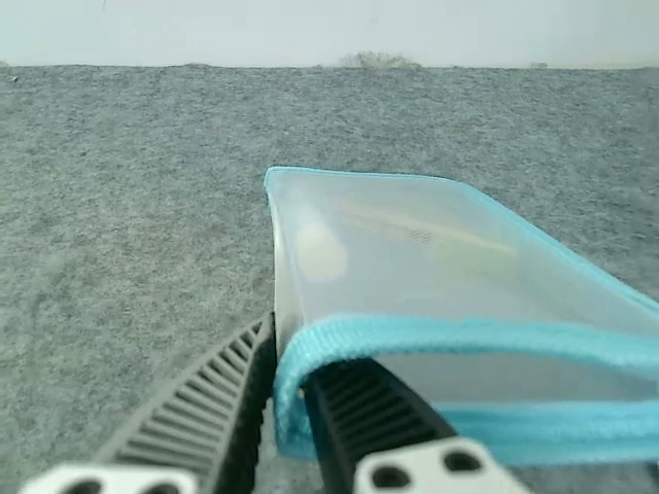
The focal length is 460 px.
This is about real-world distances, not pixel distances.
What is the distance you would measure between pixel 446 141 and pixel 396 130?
0.033m

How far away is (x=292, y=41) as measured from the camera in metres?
0.379

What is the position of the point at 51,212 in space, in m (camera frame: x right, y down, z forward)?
(-0.150, -0.021, 0.254)

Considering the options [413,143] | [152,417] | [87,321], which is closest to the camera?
[152,417]

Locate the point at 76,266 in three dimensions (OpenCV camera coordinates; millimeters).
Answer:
(-124, 8, 231)

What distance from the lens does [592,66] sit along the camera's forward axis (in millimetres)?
401

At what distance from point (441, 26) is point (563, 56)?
4.34 inches

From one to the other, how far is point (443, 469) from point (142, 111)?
1.006 ft

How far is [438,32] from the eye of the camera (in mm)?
383

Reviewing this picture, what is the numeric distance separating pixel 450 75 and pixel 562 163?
0.117 metres

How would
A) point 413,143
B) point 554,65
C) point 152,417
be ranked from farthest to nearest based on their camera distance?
point 554,65 → point 413,143 → point 152,417

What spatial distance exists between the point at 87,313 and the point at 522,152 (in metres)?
0.267

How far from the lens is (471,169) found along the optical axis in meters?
0.288

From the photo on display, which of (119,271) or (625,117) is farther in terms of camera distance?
(625,117)

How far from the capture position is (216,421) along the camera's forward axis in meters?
0.088

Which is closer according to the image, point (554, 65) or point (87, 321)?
point (87, 321)

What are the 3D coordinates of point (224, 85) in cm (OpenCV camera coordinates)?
(-7.5, -12.0, 33.9)

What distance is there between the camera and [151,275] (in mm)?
228

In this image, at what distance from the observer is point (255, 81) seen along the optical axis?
34.4cm

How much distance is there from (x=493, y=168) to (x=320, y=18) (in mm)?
192

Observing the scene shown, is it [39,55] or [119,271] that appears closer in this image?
[119,271]

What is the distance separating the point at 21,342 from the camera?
205mm

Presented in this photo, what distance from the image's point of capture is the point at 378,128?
1.023 feet
